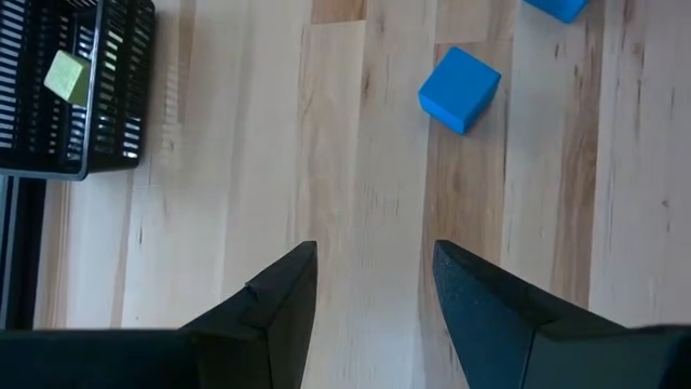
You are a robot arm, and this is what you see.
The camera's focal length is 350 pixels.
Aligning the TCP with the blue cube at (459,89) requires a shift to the right.
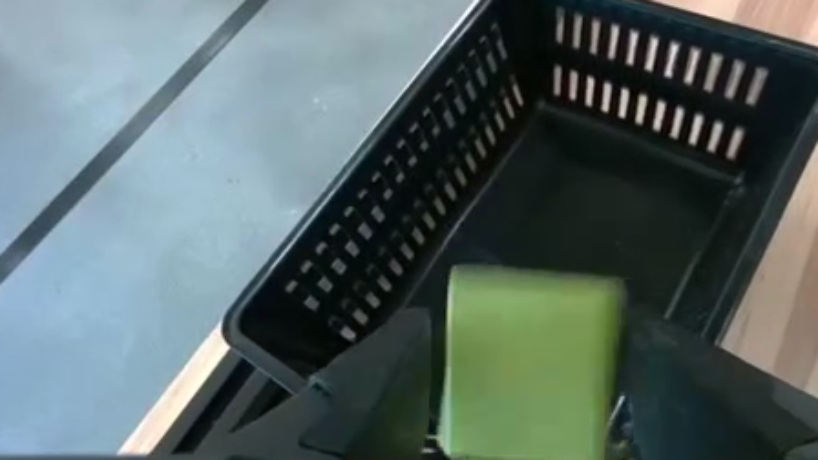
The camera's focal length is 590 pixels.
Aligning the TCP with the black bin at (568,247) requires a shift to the right.
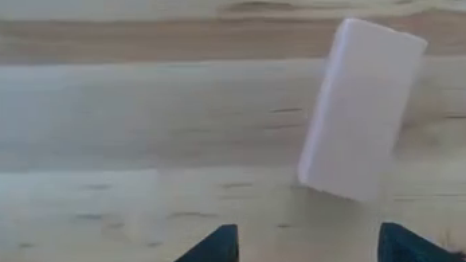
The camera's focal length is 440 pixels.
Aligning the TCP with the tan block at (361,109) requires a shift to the right.
